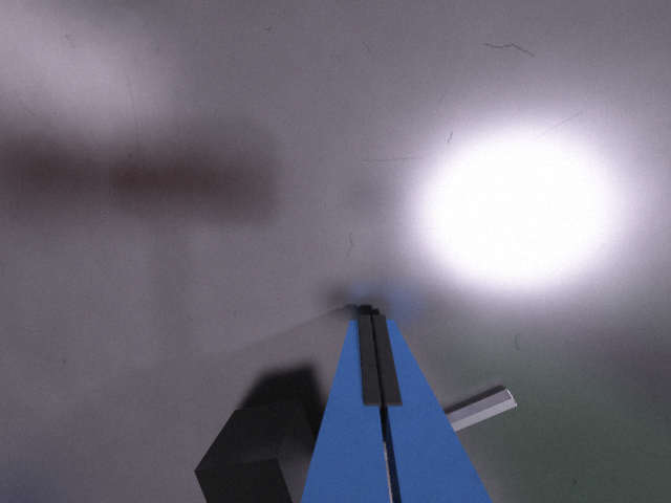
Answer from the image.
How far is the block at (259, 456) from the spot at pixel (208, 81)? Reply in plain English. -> The Euclidean distance from the block at (259, 456) to the spot at pixel (208, 81) measures 15.7 cm.
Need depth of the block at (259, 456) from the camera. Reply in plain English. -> Seen from the camera, the block at (259, 456) lies at a depth of 12.1 cm.
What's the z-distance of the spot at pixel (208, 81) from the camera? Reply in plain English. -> In camera coordinates, the spot at pixel (208, 81) has a depth of 13.3 cm.
